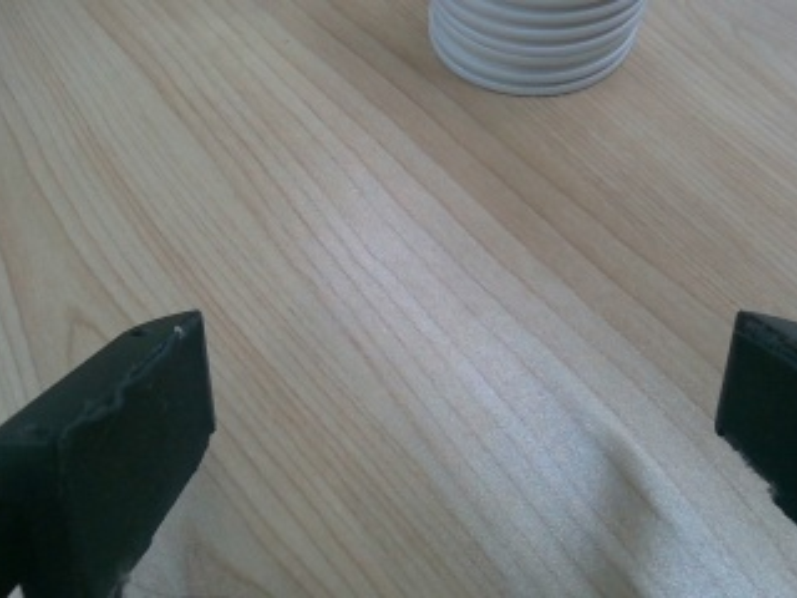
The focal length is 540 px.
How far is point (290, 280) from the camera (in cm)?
15.0
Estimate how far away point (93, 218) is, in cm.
16.4
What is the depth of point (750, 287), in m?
0.143
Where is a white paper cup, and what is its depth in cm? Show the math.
Pixel: (526, 46)
Endpoints: (434, 47), (631, 47)
Apparent span = 631 − 434 = 197 px
Actual span ≈ 6.5 cm
Distance from the camera = focal length × actual span / apparent span = 540 × 6.5 / 197 = 17.8 cm
